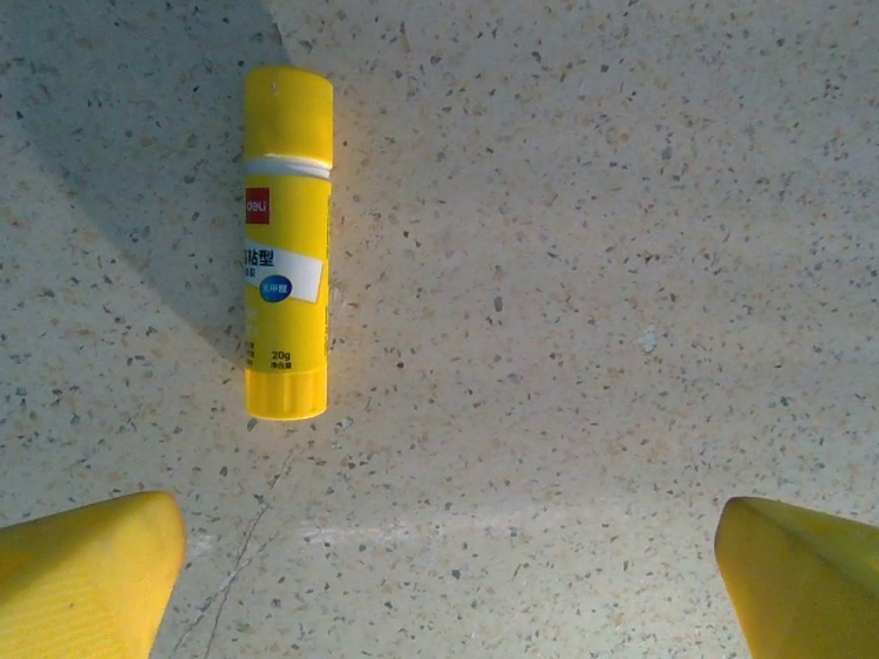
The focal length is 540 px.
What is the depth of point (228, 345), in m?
0.176
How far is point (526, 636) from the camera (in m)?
0.217
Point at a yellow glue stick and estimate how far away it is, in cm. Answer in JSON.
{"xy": [289, 102], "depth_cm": 14.7}
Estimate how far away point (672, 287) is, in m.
0.207
